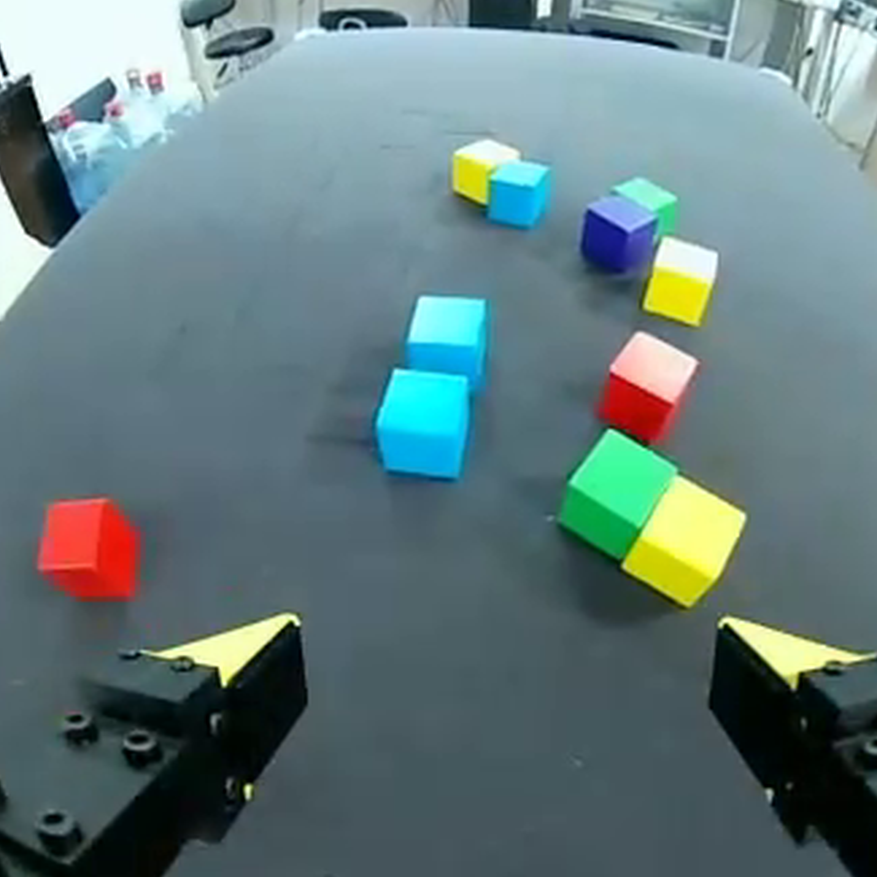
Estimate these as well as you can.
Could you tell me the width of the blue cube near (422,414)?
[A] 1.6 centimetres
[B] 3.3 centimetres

B

